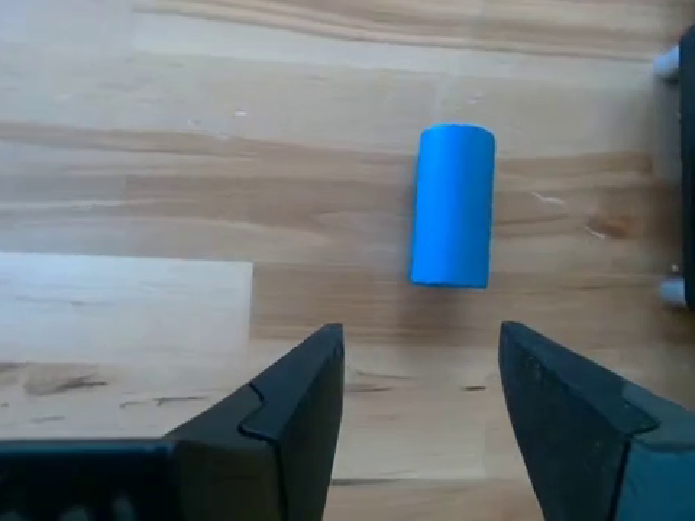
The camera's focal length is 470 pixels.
[INFO] range to the spot at (665,190): 8 inches
[INFO] depth to the spot at (414,84): 8 inches
[INFO] depth reading for the spot at (132,431): 8 inches
[INFO] camera depth of the spot at (409,25): 8 inches
[INFO] the spot at (571,113) z distance from camera: 8 inches
[INFO] farthest of the spot at (99,463) and the spot at (561,174): the spot at (561,174)
[INFO] the spot at (99,463) to the spot at (571,113) dist: 9 inches
